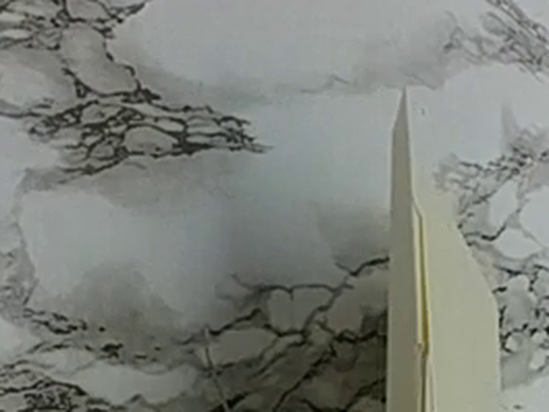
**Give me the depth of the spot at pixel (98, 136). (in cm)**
18.2 cm

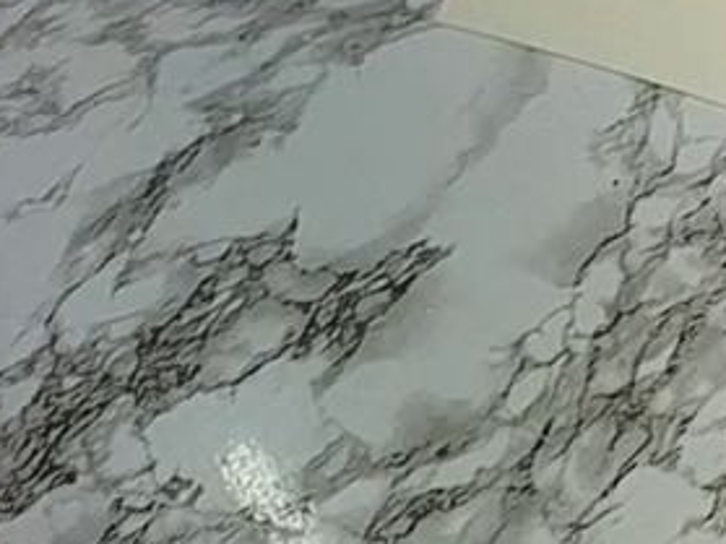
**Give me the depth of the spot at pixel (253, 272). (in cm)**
30.8 cm

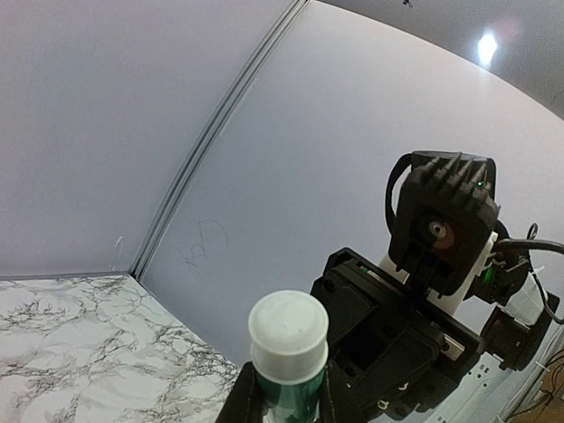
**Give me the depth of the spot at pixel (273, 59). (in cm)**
77.3 cm

